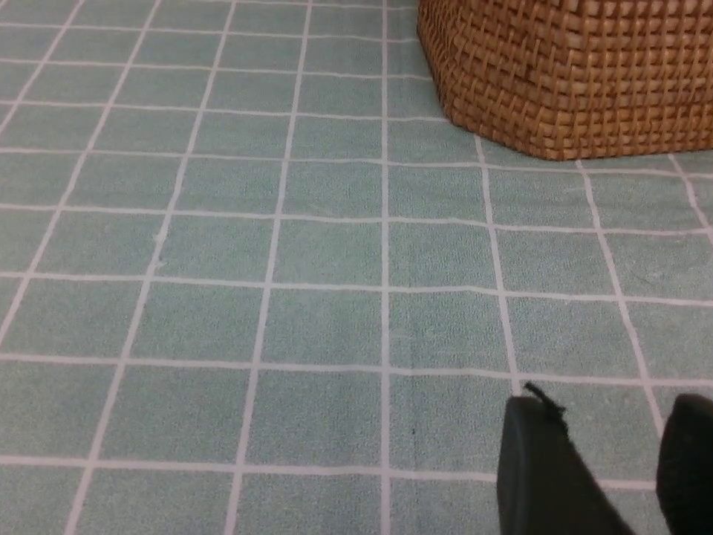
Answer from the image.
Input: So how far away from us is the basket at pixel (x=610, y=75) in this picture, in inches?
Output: Roughly 12.0in from the viewpoint.
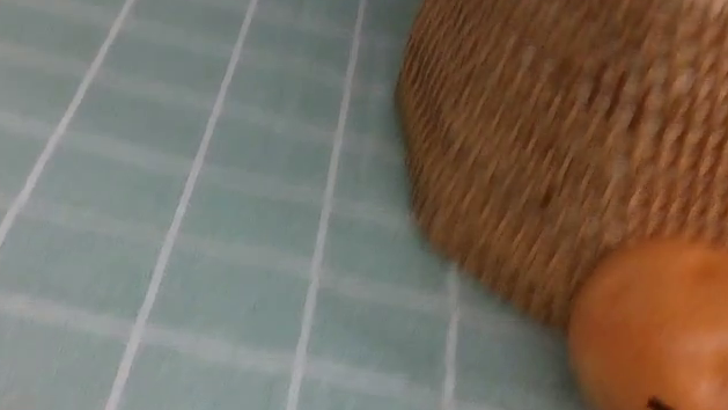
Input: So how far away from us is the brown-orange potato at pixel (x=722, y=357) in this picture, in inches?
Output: Roughly 11.4in from the viewpoint.
